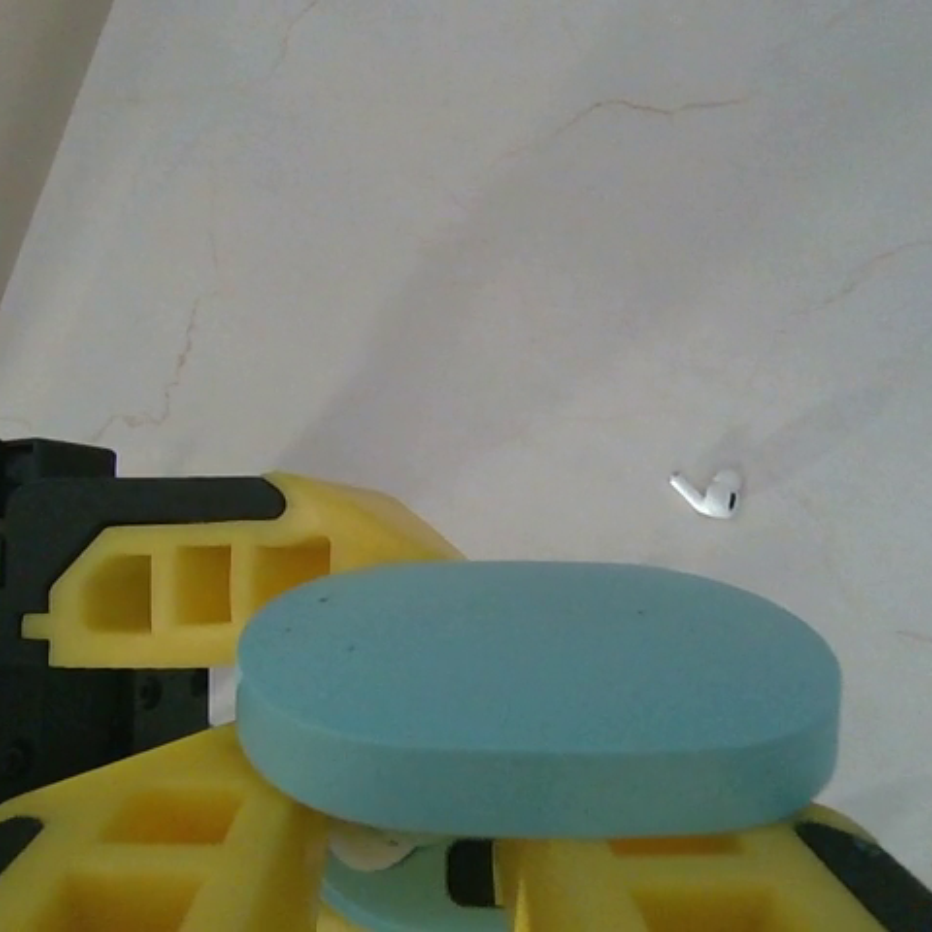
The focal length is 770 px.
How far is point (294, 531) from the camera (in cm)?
10.3
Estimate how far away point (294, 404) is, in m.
0.459
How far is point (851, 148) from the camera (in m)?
0.341
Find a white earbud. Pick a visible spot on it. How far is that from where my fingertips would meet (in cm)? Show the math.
Where the fingertips would meet: pixel (413, 739), depth ~ 9.4 cm
White earbud: pixel (719, 503), depth ~ 34.3 cm
Forward = object depth - fingertip depth = 34.3 - 9.4 = 24.9 cm
Right of the fingertips ~ 14.2 cm
Down from the fingertips ~ -1.7 cm
Straight-line distance = sqrt(forward**2 + right**2 + down**2) = sqrt(24.9**2 + 14.2**2 + (-1.7)**2) = 28.7 cm
